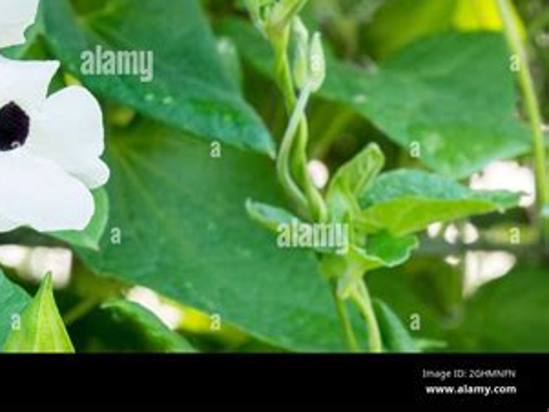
Operator: Work out how far the background leaf at (210, 239) is from the green leaf at (424, 95). Give it in cm. Round it. Format: JSON
Robot: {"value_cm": 8}
Operator: From the image, estimate how long the green leaf at (424, 95) really is. Give it in cm. Round it. Format: JSON
Robot: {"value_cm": 7}
Operator: Tell me the distance between the camera and the green leaf at (424, 95). Give it in cm. Round it. Format: JSON
Robot: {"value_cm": 54}
